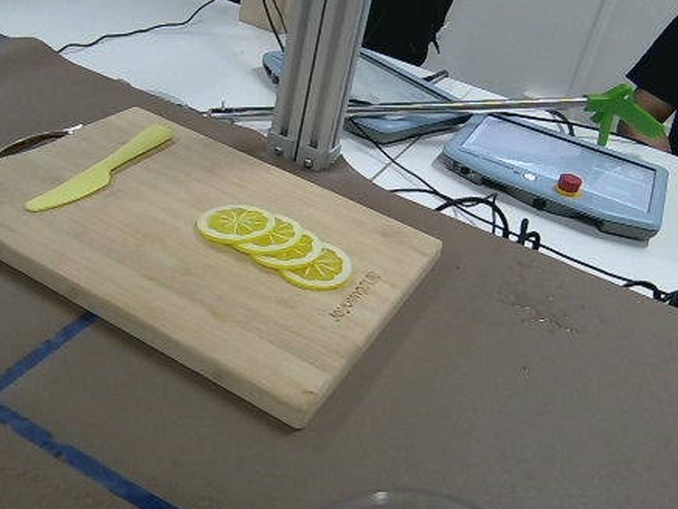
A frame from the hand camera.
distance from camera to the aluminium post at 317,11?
Close to 24.0 inches.
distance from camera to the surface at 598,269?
Close to 33.4 inches.
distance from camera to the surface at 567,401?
Close to 19.4 inches.
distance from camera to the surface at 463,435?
Close to 17.7 inches.
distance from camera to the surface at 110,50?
Close to 43.7 inches.
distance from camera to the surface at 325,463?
Close to 16.1 inches.
